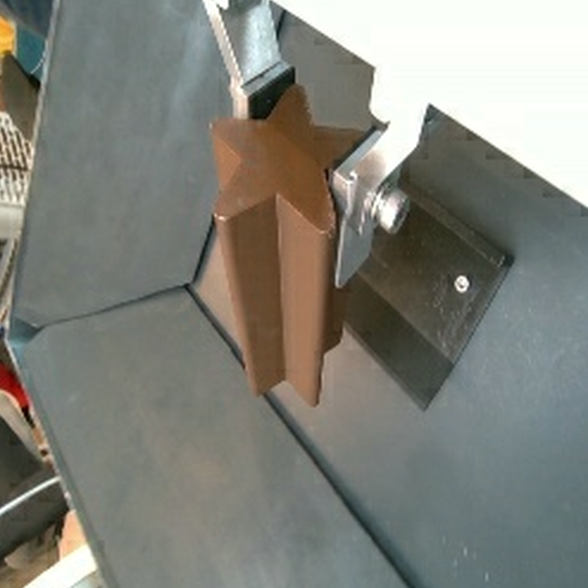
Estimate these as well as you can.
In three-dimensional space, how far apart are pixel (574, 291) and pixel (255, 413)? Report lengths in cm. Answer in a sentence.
In the real scene, pixel (574, 291) and pixel (255, 413) are separated by 29.8 centimetres, point to point.
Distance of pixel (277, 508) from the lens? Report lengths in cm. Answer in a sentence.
The range from the camera to pixel (277, 508) is 36.6 centimetres.
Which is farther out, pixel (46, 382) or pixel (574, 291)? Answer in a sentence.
Of pixel (46, 382) and pixel (574, 291), the more distant from the viewpoint is pixel (46, 382).
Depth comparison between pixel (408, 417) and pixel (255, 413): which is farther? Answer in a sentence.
Checking pixel (408, 417) against pixel (255, 413), the farther from the camera turns out to be pixel (255, 413).
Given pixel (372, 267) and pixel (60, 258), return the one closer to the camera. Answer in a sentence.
Measured from the camera, the closer of pixel (372, 267) and pixel (60, 258) is pixel (372, 267).
